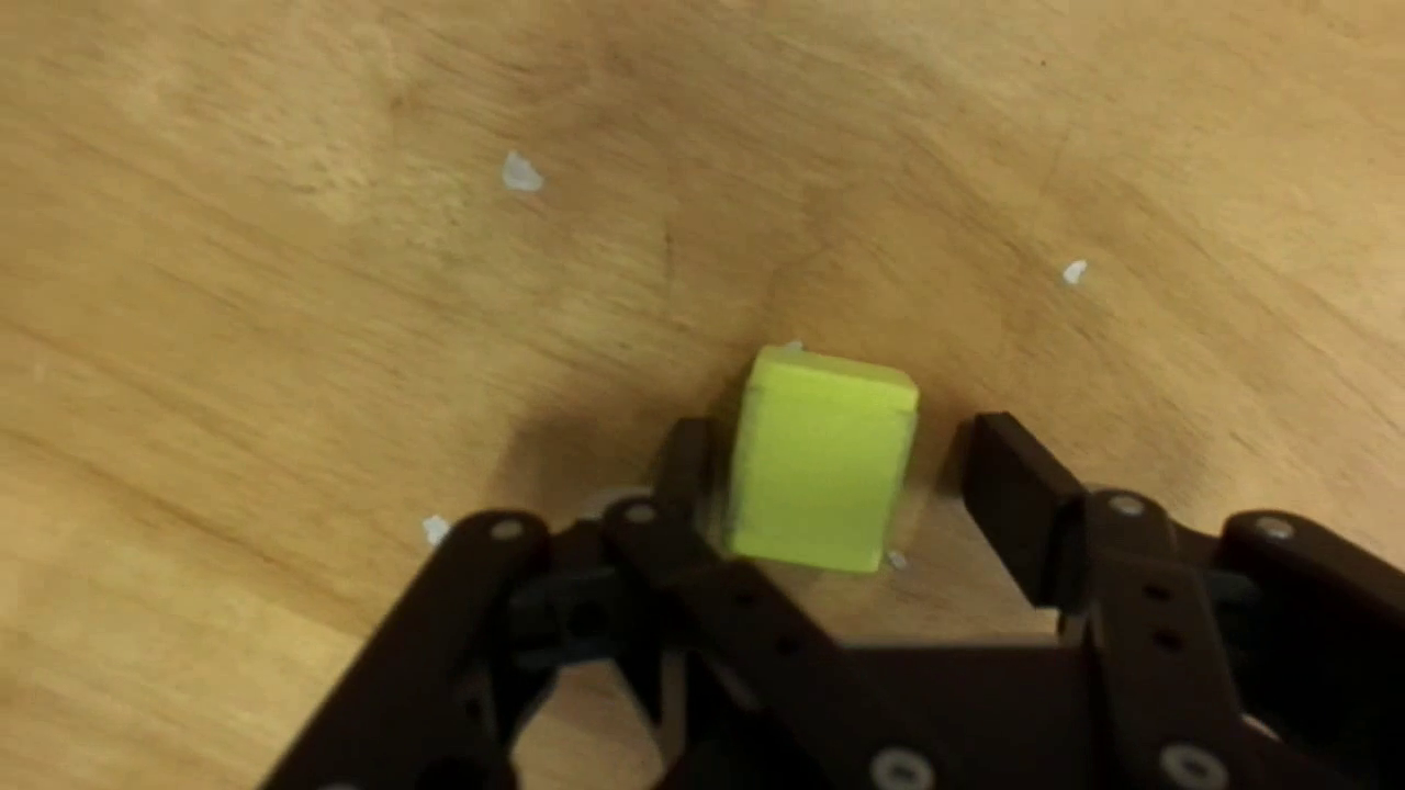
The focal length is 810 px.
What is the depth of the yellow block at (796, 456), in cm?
15.6
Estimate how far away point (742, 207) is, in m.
0.165
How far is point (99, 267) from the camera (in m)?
0.161
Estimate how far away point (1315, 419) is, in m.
0.180
